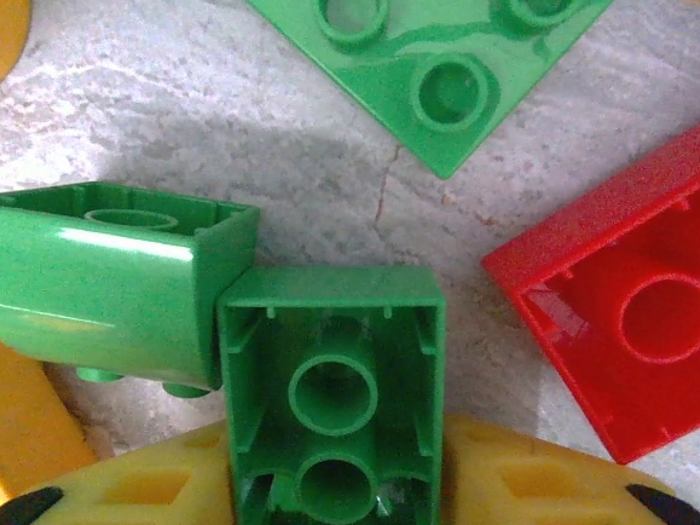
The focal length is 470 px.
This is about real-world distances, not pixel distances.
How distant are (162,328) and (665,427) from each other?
0.070 metres

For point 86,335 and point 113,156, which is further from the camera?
point 113,156

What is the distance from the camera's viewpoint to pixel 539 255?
0.069 m

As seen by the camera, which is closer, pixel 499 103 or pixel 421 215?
pixel 499 103

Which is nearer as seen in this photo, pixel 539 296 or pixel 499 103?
pixel 499 103

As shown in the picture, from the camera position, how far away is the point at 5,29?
7.5 cm

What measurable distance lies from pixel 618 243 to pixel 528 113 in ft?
0.084

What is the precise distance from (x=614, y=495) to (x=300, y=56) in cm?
7.9

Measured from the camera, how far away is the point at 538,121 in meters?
0.079

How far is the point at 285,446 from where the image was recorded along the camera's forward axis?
79 mm

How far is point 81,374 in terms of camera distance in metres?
0.080

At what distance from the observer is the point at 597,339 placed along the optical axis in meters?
0.073

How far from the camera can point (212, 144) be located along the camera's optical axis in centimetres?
8.2

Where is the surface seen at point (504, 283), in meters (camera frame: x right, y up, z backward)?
(0.022, -0.003, -0.067)

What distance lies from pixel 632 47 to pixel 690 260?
0.036m

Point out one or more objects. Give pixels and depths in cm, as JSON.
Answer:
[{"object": "table", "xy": [132, 102], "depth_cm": 8.1}, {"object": "curved green brick", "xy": [84, 283], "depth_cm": 5.7}, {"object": "red brick", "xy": [628, 319], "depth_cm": 6.9}]

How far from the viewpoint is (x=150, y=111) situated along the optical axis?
82 millimetres

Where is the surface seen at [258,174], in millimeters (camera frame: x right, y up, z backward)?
(-16, 16, -83)
